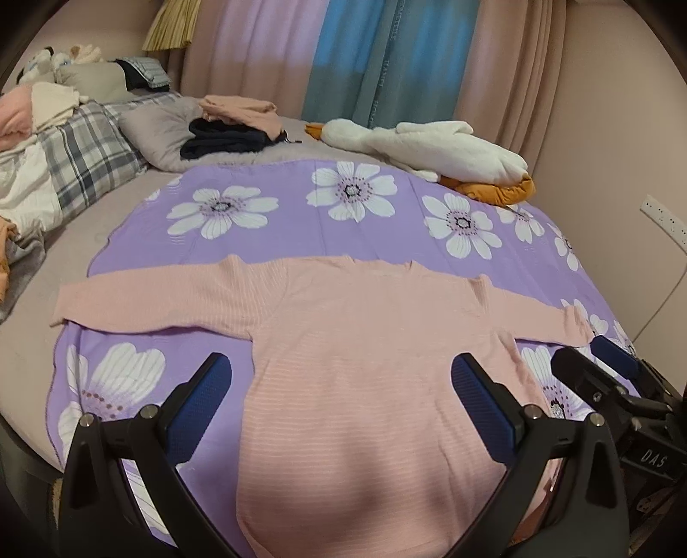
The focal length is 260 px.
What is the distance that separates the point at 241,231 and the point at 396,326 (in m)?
0.326

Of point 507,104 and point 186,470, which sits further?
point 507,104

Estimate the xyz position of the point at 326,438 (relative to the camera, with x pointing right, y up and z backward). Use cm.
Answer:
(-1.6, -14.3, -21.0)

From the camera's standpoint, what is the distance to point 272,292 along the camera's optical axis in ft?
1.152

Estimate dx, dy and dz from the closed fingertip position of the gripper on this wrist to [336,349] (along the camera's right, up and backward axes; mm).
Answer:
(-9, -44, -166)

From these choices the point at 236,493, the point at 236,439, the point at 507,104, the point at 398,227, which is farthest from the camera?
the point at 507,104

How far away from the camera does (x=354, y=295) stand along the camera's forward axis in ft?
1.240

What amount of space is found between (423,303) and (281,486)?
0.319m

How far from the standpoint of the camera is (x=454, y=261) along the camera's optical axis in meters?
0.529

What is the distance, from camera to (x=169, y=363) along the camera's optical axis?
0.759 feet

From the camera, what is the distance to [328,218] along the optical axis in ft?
1.850

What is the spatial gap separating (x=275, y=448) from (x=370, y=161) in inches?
34.30

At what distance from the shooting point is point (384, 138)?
2.635 ft

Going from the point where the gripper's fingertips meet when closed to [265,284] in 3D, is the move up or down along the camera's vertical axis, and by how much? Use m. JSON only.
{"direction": "up", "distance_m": 0.030}

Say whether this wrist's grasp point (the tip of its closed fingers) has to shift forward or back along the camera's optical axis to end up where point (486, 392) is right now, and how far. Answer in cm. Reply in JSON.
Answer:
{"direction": "back", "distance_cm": 5.2}

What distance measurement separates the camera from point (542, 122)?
3.667 feet

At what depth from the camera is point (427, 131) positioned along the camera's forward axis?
2.302 ft

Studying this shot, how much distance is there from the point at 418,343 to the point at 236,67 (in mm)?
1599

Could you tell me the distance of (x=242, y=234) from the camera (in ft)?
1.497

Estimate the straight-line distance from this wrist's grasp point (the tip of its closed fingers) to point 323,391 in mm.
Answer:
145

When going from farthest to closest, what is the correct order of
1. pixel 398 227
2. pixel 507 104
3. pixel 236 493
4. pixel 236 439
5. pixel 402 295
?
pixel 507 104
pixel 398 227
pixel 402 295
pixel 236 439
pixel 236 493

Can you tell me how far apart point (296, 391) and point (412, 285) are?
0.856ft

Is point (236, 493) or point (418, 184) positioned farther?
point (418, 184)

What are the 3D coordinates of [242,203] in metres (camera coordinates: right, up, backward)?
(-0.231, 0.175, -0.550)

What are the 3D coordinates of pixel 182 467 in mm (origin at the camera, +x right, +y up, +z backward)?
(-142, -163, -154)

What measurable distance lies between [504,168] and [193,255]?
871mm

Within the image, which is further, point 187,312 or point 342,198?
point 342,198
